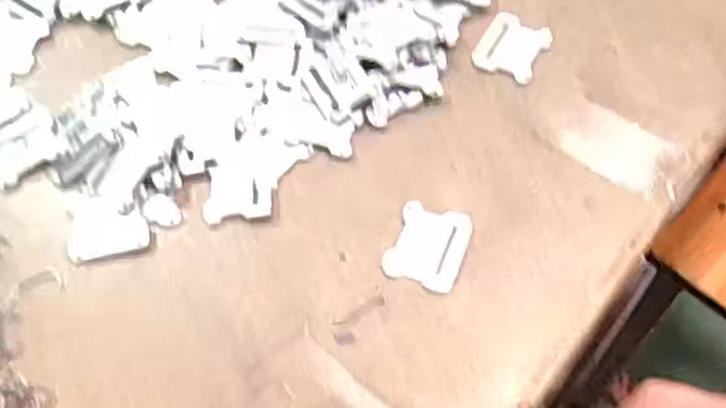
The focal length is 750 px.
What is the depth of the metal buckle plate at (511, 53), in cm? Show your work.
Edge pixels: (471, 52), (532, 76)
Physical span ≈ 4.8 cm
Span in the image = sqrt((532 - 471)^2 + (76 - 52)^2) = 66 px
Distance = focal length * physical span / span in the image = 750 * 4.8 / 66 = 54.5 cm
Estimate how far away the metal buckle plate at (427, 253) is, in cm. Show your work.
Edge pixels: (455, 211), (427, 290)
Physical span ≈ 5.3 cm
Span in the image = sqrt((455 - 427)^2 + (290 - 211)^2) = 84 px
Distance = focal length * physical span / span in the image = 750 * 5.3 / 84 = 47.3 cm
